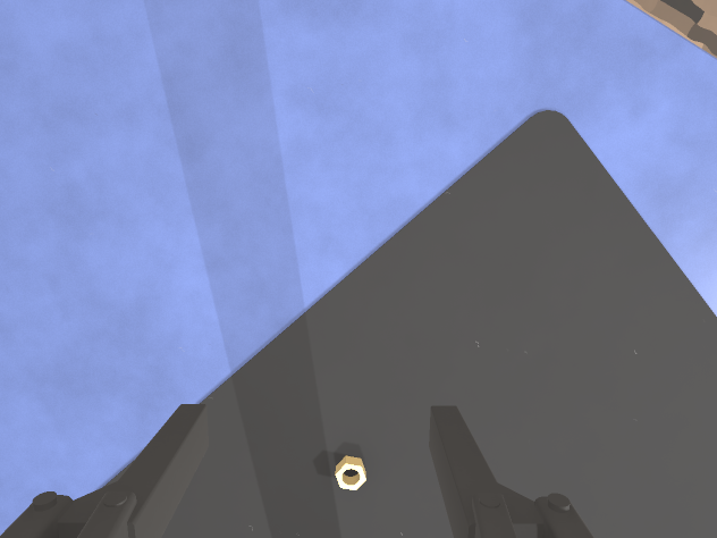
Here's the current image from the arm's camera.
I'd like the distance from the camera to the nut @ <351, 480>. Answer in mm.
Around 352 mm.

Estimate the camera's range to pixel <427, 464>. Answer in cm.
35.6 cm or so.

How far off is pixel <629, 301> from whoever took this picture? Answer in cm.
Pixel <629, 301> sits about 33.6 cm away.

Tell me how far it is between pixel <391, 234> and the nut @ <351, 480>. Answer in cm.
I get 17.8 cm.

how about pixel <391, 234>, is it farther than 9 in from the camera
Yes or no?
Yes

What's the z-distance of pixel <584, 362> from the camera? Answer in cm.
Roughly 34.4 cm from the viewpoint.

